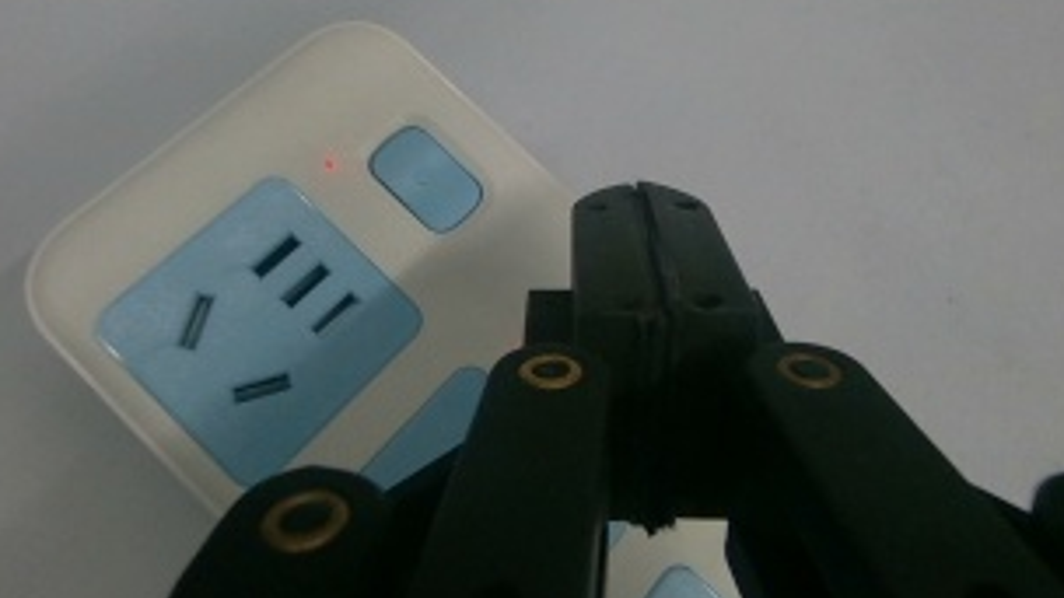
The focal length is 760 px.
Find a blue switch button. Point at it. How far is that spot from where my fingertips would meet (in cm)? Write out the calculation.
Where the fingertips would meet: pixel (628, 250), depth ≈ 11.4 cm
Blue switch button: pixel (425, 180), depth ≈ 12.2 cm
Forward = object depth - fingertip depth = 12.2 - 11.4 = 0.8 cm
Right of the fingertips ≈ -3.2 cm
Down from the fingertips ≈ -1.1 cm
Straight-line distance = √(forward² + right² + down²) = √(0.8² + (-3.2)² + (-1.1)²) = 3.5 cm
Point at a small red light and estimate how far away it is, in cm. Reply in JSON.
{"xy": [330, 162], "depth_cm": 12.0}
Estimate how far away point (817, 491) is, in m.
0.06
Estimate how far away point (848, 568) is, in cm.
5.2
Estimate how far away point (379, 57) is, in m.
0.13
